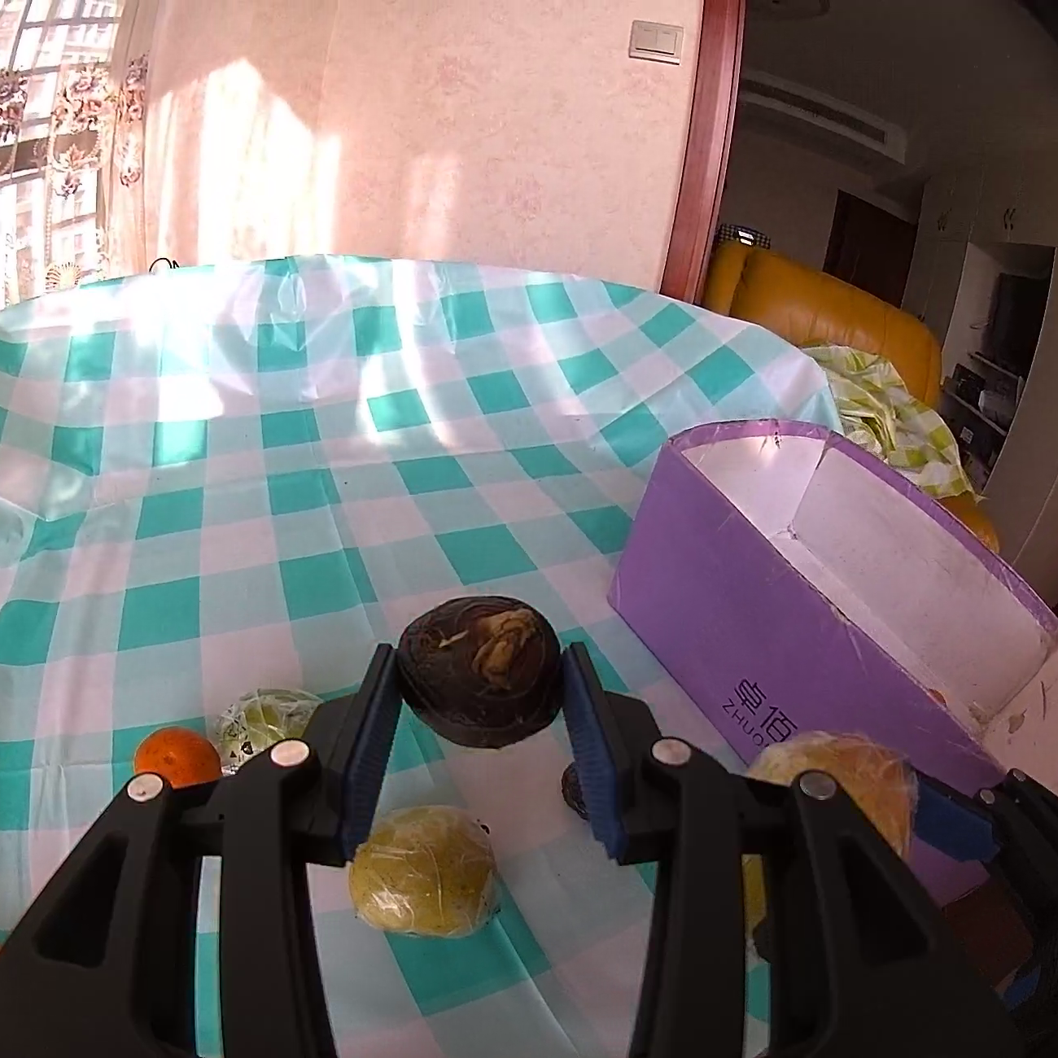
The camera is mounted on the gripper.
Should I tell a person facing the camera to turn to their right from the wrapped yellow fruit near (423, 872) to find the wrapped green fruit near (263, 717)?
a: yes
b: no
-> a: yes
Sorting the wrapped green fruit near (263, 717) and the wrapped yellow fruit near (423, 872) by pixel x in descending order, which comes first, the wrapped yellow fruit near (423, 872) or the wrapped green fruit near (263, 717)?
a: the wrapped yellow fruit
b: the wrapped green fruit
-> a: the wrapped yellow fruit
